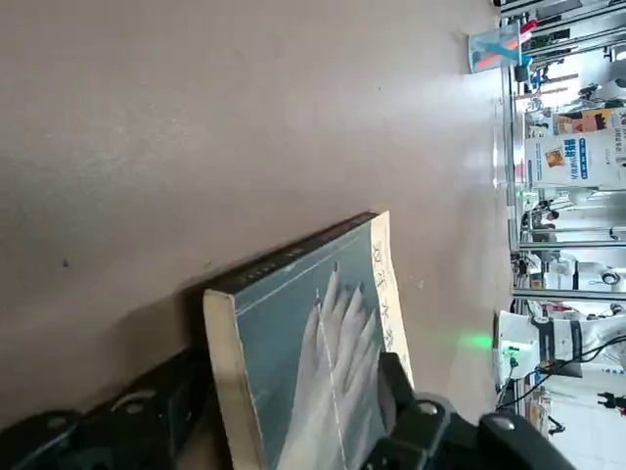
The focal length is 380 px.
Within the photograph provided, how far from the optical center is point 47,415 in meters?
0.097

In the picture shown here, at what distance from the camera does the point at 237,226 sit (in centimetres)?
17.8

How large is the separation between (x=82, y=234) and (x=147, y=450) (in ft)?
0.231

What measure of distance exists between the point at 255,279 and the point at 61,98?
85 millimetres

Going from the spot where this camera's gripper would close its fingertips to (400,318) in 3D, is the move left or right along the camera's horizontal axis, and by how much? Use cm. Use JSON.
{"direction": "right", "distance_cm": 8.1}

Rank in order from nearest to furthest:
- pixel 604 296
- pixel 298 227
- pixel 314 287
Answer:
pixel 314 287
pixel 298 227
pixel 604 296

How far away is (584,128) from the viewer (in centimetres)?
118.3

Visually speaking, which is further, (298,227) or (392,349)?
(392,349)

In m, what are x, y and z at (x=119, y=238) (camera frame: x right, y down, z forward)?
(-0.066, -0.001, 0.128)

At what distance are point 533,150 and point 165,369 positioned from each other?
4.393 feet

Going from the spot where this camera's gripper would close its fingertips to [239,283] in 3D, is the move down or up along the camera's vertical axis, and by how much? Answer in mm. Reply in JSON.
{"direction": "up", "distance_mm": 35}

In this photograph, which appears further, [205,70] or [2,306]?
[205,70]

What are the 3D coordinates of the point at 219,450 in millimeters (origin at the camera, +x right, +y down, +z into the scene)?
(-42, 92, 165)

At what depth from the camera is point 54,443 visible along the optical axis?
0.294 ft

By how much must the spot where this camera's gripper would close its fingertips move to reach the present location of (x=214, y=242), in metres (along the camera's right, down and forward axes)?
(-0.035, -0.050, 0.010)

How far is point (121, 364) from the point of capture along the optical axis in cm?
12.7

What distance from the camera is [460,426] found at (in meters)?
0.103

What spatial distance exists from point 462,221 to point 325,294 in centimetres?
56.1

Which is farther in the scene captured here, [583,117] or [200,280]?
[583,117]

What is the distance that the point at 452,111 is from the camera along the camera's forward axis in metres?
0.643

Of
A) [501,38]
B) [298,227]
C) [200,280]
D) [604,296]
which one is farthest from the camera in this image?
[604,296]

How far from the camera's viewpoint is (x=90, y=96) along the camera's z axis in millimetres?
121

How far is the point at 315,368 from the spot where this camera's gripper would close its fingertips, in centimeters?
2.7

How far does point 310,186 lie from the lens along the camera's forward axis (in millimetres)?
236

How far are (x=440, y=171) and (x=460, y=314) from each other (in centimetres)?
25.5

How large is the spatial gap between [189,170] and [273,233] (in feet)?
0.202

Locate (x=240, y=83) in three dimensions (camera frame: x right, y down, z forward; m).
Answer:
(-0.036, -0.075, 0.182)
